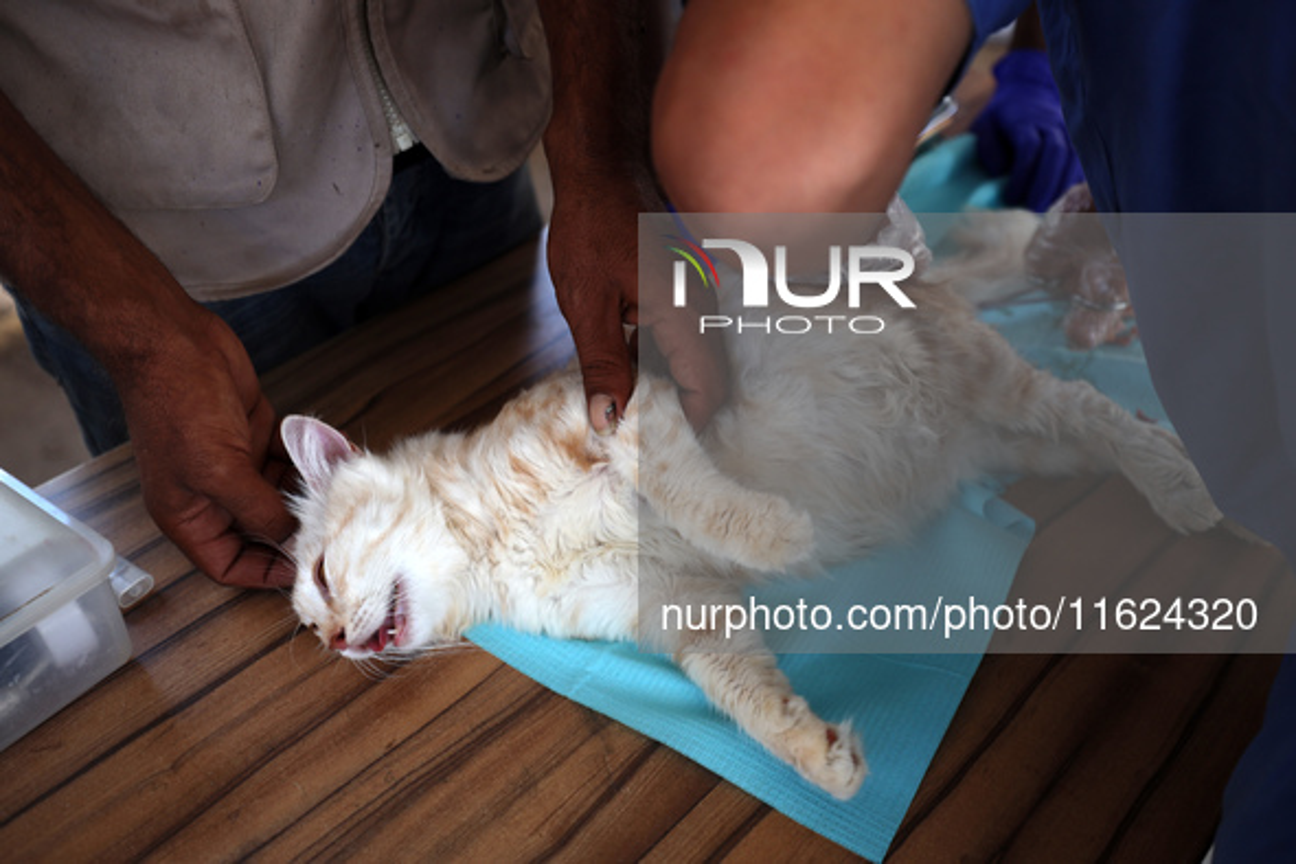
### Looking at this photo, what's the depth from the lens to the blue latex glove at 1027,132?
31.4 inches

